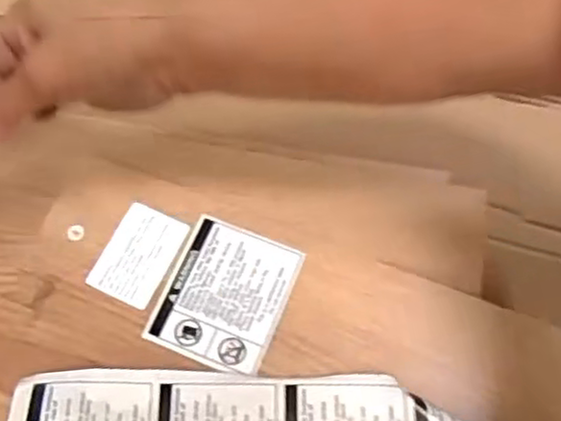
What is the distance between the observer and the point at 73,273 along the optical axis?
42.4cm

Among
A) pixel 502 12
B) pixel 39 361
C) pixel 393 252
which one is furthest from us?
pixel 393 252

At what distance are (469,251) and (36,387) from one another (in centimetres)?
27.0

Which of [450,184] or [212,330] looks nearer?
[212,330]

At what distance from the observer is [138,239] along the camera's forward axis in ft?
1.420

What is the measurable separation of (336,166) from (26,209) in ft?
0.664

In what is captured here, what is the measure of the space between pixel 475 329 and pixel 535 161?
0.136 metres

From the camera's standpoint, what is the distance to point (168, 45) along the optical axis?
340 millimetres

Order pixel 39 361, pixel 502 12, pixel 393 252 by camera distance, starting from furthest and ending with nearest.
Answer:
pixel 393 252 > pixel 39 361 > pixel 502 12

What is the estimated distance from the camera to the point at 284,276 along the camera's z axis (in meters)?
0.427

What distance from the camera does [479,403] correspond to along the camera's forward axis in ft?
1.303

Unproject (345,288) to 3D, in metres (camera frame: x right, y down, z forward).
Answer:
(0.039, 0.047, 0.425)

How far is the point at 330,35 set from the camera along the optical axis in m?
0.346

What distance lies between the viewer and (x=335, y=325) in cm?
41.6

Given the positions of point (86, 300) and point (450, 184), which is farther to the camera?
point (450, 184)

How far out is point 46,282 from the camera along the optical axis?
0.422 metres

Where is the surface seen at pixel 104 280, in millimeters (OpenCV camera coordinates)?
(-107, 42, 422)

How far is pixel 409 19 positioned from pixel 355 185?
0.463ft

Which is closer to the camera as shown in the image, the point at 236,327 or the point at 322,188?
the point at 236,327

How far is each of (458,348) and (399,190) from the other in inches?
4.23

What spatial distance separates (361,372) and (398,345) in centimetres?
2.7

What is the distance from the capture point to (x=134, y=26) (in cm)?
33.2

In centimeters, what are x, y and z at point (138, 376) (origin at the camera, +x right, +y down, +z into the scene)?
(-8.0, 9.4, 39.5)
